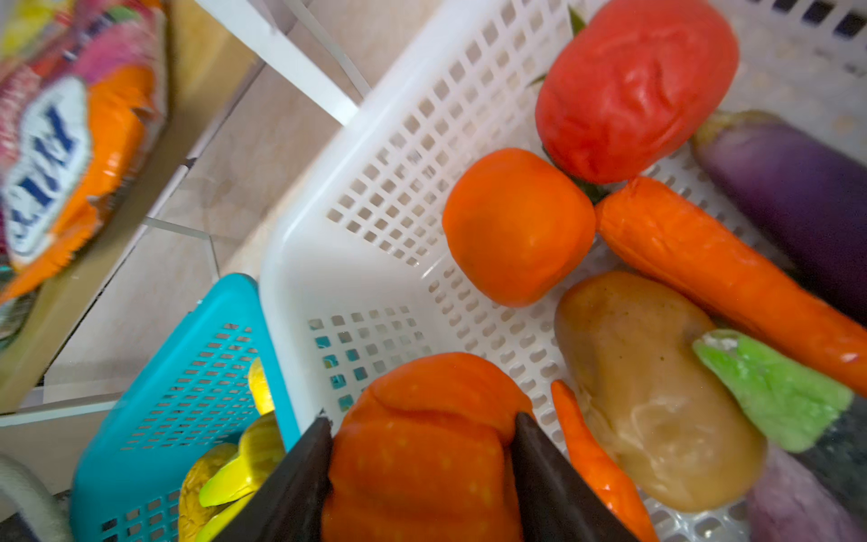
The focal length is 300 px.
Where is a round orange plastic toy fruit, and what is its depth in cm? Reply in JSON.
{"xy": [519, 222], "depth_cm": 13.3}
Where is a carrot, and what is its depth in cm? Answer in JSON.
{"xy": [666, 238], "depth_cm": 13.0}
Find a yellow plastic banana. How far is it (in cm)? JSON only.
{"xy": [266, 450], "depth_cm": 14.1}
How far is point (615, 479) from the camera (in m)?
0.135
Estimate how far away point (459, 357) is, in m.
0.094
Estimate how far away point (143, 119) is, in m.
0.102
